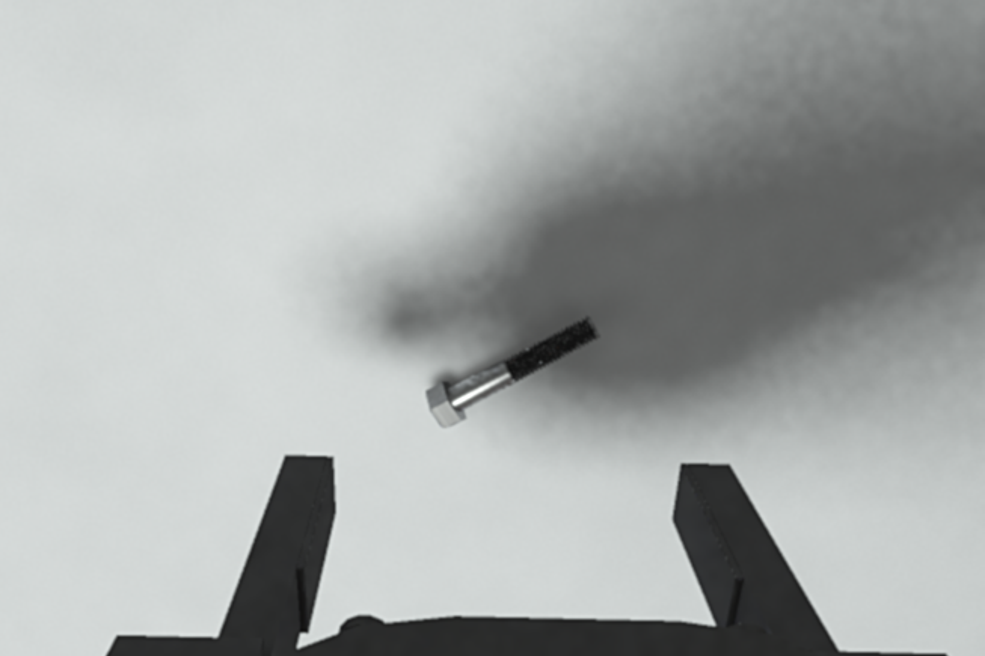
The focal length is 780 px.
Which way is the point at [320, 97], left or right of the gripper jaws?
left
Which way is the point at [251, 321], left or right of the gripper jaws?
left
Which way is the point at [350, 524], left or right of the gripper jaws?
left
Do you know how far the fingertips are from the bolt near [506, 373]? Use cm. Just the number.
4.2
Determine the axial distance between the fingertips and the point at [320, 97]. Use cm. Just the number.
5.1
